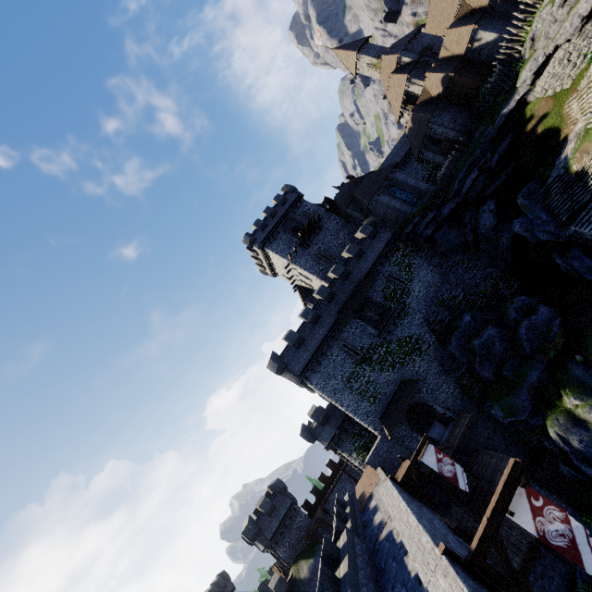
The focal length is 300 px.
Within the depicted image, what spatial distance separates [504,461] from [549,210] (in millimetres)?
19870

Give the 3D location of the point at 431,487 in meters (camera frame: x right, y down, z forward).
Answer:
(11.62, 16.38, 25.39)

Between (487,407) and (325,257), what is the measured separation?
80.4ft

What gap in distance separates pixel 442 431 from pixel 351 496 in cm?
1042

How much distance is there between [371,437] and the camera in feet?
104

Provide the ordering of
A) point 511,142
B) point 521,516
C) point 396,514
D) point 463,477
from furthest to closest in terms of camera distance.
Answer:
point 511,142
point 463,477
point 396,514
point 521,516

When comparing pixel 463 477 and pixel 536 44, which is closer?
pixel 463 477

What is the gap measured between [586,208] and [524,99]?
1340 centimetres

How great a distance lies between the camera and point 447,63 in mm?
34938

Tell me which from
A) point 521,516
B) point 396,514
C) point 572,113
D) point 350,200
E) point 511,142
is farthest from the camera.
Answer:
point 350,200

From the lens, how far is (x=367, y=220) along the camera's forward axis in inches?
1378

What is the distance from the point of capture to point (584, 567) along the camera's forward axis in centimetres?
817

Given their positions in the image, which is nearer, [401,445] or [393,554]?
[393,554]

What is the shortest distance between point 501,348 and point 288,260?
2655 cm

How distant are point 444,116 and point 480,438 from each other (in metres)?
35.5

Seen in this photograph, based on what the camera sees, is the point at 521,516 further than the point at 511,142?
No

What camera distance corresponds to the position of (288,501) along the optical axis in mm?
37656

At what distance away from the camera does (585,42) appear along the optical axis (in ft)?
71.5

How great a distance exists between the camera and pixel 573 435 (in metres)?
19.1

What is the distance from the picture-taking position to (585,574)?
48.3 ft

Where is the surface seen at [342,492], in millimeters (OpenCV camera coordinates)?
(6125, 25774, 38812)

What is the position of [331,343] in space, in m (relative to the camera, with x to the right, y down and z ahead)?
(3.72, 4.98, 30.95)

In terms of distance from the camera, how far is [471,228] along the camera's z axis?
3089cm
